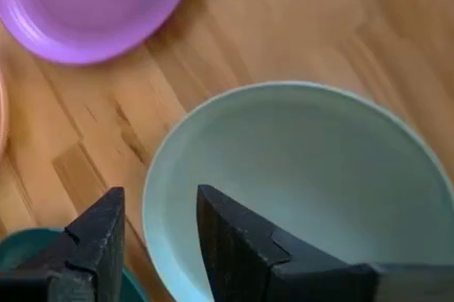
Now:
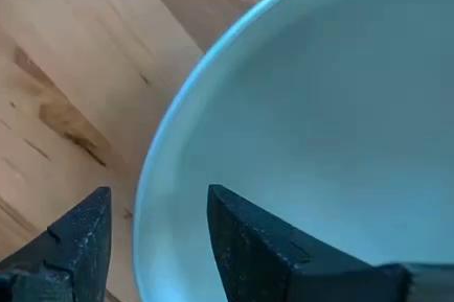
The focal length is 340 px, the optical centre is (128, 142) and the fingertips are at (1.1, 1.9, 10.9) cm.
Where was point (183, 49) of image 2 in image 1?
[180, 115]
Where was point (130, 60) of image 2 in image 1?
[160, 119]
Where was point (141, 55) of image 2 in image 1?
[165, 117]
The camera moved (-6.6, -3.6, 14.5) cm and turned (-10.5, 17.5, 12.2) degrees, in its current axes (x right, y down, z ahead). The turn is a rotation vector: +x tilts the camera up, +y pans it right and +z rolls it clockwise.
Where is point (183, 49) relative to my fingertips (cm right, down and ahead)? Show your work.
In image 1: (180, 115)
Lens distortion: small
With the camera's turn undone = (180, 115) rotated by (10.5, -17.5, -12.2) degrees = (62, 51)
Disparity in x = 62 - 183 = -121 px
Pixels from centre = 62 - 128 = -66 px
Depth = (focal length * move right - pixels from centre * move ahead) / disparity = (340 * (-6.6) - (-66) * 14.5) / (-121) = (-2244 - (-957)) / (-121) = -1287 / (-121) = 10.6 cm
Right of the camera = (x - centre x) * depth / focal length = (183 - 128) * 10.6 / 340 = 1.7 cm
Down from the camera = (y - centre y) * depth / focal length = (49 - 142) * 10.6 / 340 = -2.9 cm
From the fingertips = (right, down, depth) - fingertips = (1.7, -2.9, 10.6) - (1.1, 1.9, 10.9) = (0.6, -4.8, -0.3) cm
Between the fingers? no
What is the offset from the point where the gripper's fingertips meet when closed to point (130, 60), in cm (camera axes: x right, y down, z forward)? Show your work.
In image 1: (160, 119)
Lens distortion: small
With the camera's turn undone = (160, 119) rotated by (10.5, -17.5, -12.2) degrees = (42, 59)
Disparity in x = 42 - 130 = -88 px
Pixels from centre = 42 - 128 = -86 px
Depth = (focal length * move right - pixels from centre * move ahead) / disparity = (340 * (-6.6) - (-86) * 14.5) / (-88) = (-2244 - (-1247)) / (-88) = -997 / (-88) = 11.3 cm
Right of the camera = (x - centre x) * depth / focal length = (130 - 128) * 11.3 / 340 = 0.1 cm
Down from the camera = (y - centre y) * depth / focal length = (60 - 142) * 11.3 / 340 = -2.7 cm
From the fingertips = (right, down, depth) - fingertips = (0.1, -2.7, 11.3) - (1.1, 1.9, 10.9) = (-1.0, -4.6, 0.4) cm
Between the fingers? no
